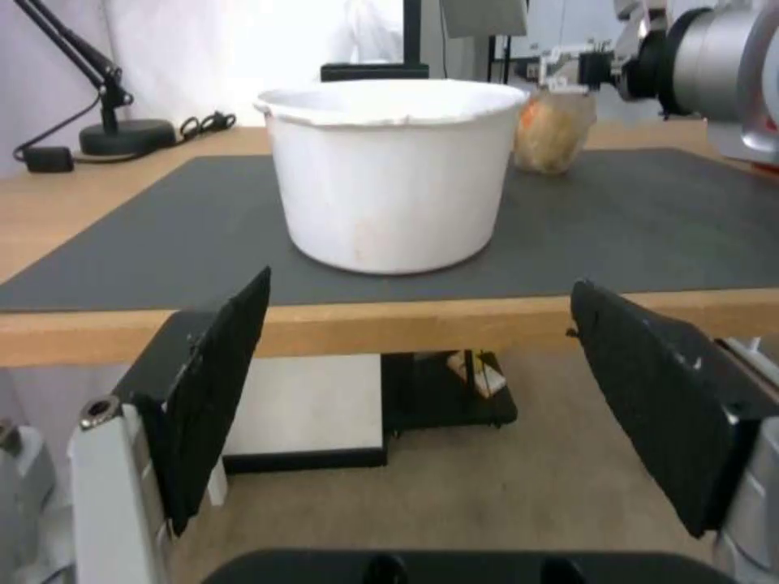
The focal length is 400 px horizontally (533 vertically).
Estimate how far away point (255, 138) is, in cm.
76.1
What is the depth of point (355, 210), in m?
0.287
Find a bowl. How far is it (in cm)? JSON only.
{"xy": [389, 171], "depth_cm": 27.1}
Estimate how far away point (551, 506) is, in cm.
110.3
